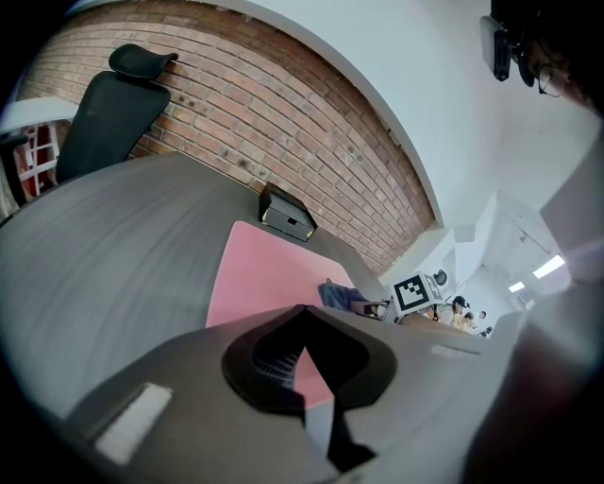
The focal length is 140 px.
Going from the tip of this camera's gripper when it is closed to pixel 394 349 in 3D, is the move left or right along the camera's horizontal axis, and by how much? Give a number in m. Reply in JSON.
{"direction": "right", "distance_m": 0.031}

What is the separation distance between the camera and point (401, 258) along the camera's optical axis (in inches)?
49.35

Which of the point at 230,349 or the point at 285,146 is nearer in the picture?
the point at 230,349

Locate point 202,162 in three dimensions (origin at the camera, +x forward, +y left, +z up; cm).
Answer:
(51.3, 45.2, 33.6)

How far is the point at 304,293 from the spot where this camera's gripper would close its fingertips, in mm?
216

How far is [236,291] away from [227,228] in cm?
17.3

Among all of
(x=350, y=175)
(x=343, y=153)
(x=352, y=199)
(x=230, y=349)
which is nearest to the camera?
(x=230, y=349)

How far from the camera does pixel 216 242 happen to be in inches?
10.40

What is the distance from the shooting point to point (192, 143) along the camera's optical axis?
1.497ft

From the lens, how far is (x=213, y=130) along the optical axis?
458 millimetres

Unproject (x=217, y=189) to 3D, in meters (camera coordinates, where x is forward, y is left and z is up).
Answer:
(0.432, 0.296, 0.164)

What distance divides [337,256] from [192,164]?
735mm

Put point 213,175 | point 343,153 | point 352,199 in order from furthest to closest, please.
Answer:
point 352,199 → point 343,153 → point 213,175

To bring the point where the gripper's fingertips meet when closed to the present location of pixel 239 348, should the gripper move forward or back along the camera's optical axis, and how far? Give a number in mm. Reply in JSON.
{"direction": "back", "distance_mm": 61}

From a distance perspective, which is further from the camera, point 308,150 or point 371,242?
point 371,242

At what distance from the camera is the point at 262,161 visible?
1.911ft

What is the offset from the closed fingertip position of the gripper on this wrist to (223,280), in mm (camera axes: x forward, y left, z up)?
(102, 141, -18)

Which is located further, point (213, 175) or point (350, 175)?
point (350, 175)

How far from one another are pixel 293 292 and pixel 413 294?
0.23 metres

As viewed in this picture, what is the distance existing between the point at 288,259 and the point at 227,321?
0.23m

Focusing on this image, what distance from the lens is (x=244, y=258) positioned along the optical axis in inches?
11.13

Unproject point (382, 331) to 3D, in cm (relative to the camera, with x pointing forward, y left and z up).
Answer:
(6.1, -4.1, -4.9)

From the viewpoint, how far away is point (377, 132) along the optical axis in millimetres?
602

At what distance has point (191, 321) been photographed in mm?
134

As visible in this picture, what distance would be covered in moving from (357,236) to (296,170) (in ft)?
2.00

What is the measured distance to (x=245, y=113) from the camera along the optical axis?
17.93 inches

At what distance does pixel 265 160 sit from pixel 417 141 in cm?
76.8
